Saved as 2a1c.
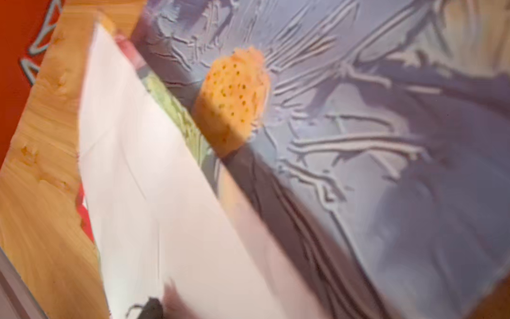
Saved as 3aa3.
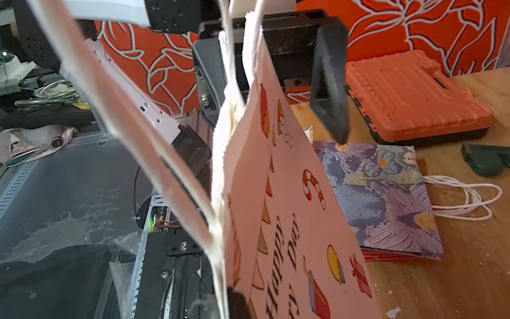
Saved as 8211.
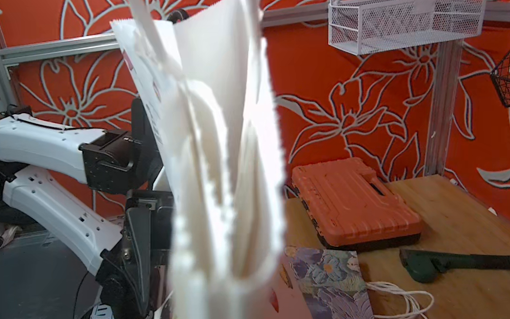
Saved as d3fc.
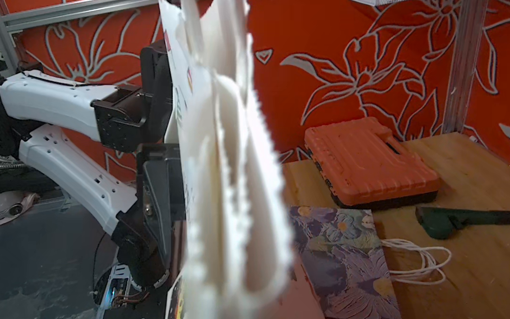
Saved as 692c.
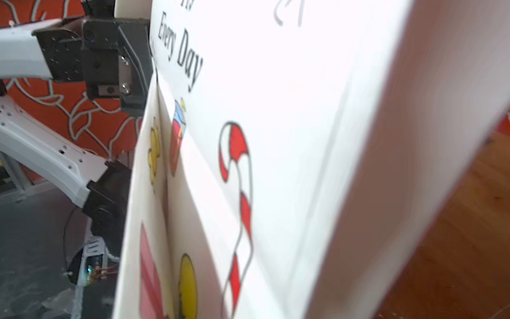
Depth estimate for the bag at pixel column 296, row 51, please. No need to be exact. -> 53 millimetres.
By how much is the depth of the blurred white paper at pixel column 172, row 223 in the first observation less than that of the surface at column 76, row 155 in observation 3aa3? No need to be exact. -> 663 millimetres.
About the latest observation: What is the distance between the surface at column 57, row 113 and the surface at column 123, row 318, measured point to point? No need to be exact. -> 780 millimetres.
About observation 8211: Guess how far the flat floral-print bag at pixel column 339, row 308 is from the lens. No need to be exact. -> 531 millimetres.
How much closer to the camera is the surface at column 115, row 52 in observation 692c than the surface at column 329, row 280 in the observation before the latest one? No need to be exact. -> 280 millimetres.
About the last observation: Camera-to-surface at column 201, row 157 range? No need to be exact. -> 93 millimetres.
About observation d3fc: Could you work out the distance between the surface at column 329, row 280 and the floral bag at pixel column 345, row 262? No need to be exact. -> 42 millimetres.
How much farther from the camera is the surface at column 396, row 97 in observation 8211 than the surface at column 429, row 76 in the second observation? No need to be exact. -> 142 millimetres.
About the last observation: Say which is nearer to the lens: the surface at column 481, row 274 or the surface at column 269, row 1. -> The surface at column 269, row 1.
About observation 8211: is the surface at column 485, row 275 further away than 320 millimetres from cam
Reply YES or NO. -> YES.
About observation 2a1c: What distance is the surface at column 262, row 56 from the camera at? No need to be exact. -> 114 millimetres.
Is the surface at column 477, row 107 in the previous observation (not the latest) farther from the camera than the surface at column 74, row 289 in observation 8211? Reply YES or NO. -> YES.
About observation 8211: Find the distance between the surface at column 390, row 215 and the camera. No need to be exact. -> 688 millimetres.
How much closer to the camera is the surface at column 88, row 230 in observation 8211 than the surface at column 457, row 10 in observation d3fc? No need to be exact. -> 296 millimetres.
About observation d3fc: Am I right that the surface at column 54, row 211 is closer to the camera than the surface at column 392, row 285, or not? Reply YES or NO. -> NO.
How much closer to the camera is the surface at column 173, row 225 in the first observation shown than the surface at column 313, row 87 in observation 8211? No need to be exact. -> 702 millimetres.
